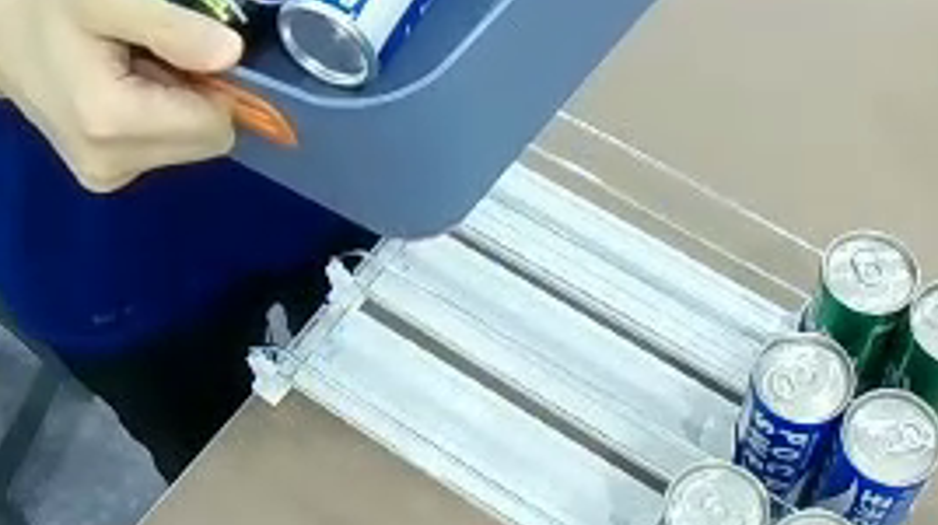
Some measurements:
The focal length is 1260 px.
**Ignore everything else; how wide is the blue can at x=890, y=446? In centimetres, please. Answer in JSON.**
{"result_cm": 4.9}

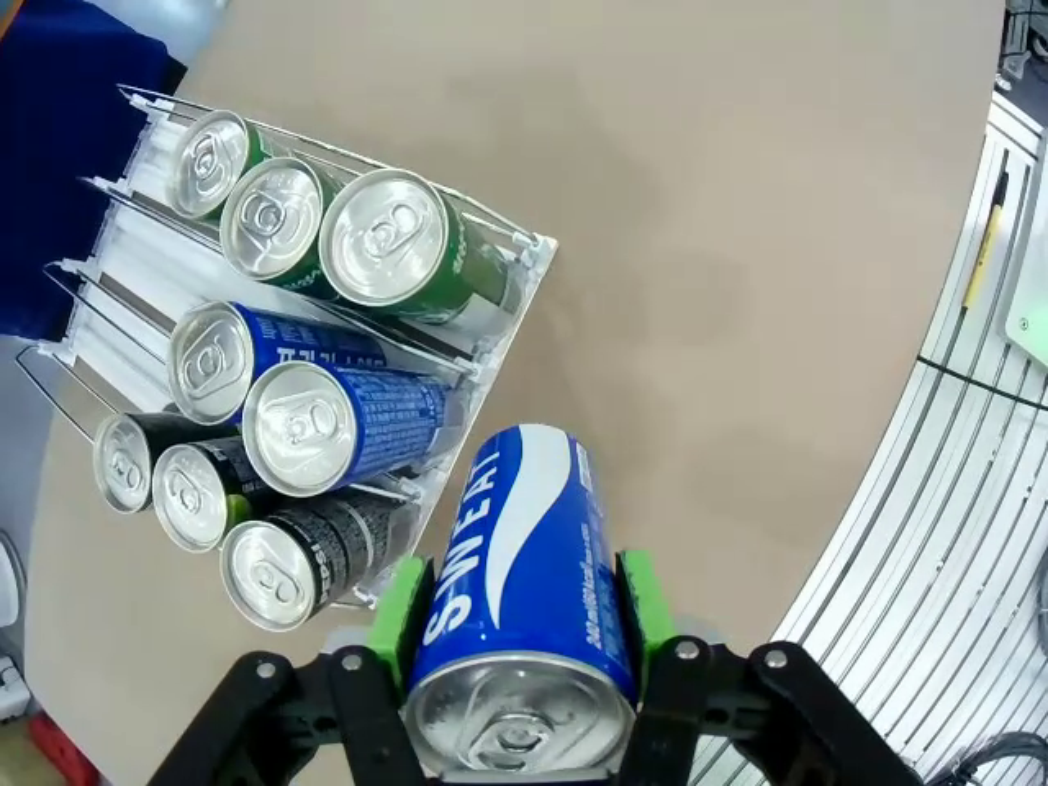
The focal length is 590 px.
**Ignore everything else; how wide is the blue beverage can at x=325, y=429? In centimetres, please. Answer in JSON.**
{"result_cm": 4.5}

